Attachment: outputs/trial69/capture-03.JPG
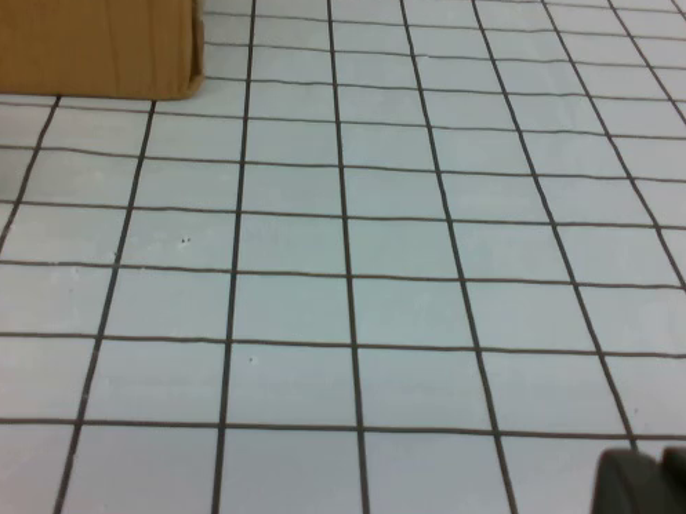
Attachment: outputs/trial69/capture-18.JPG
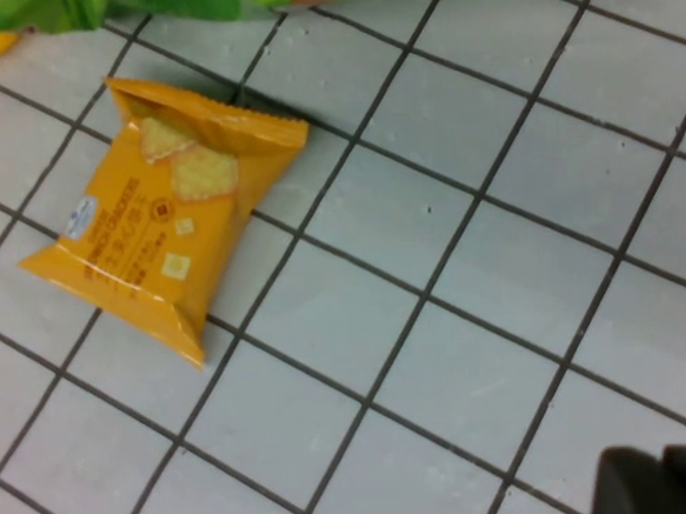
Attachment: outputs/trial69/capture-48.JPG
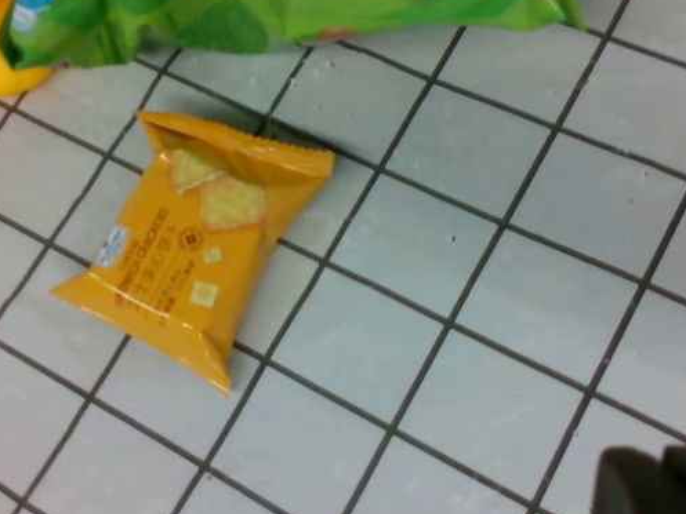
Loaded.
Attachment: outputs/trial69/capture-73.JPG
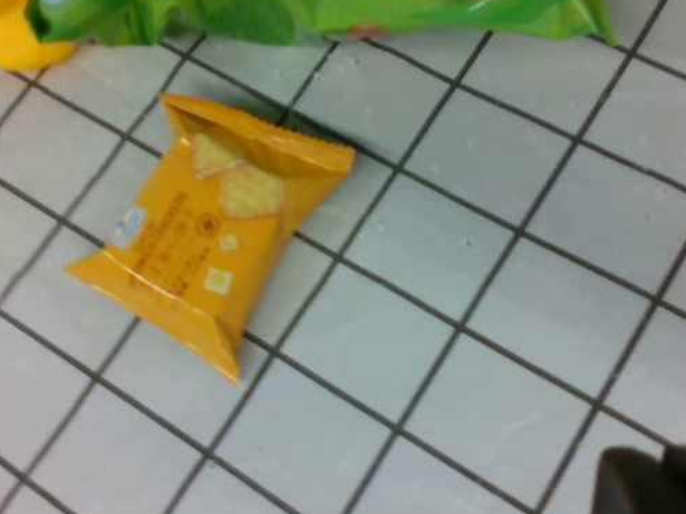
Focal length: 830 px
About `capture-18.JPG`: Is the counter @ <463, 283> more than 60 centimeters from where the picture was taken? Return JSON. {"estimate": false}
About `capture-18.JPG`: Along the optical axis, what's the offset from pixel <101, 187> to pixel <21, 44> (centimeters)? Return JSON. {"estimate_cm": 5.7}
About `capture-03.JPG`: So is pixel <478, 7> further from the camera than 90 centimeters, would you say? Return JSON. {"estimate": false}
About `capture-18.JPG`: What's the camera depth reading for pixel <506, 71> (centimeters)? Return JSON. {"estimate_cm": 29.1}
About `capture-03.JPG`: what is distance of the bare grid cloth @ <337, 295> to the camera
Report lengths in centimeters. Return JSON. {"estimate_cm": 33.6}
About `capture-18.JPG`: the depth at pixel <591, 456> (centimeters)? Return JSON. {"estimate_cm": 24.5}
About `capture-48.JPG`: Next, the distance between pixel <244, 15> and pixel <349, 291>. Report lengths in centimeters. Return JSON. {"estimate_cm": 10.1}
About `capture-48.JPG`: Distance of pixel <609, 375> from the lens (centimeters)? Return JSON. {"estimate_cm": 25.7}
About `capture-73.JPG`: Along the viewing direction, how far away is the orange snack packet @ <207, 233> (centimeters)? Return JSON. {"estimate_cm": 26.4}
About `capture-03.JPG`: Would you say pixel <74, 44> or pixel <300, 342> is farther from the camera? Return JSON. {"estimate": "pixel <74, 44>"}
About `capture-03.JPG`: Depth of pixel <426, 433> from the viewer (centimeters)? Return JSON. {"estimate_cm": 28.9}
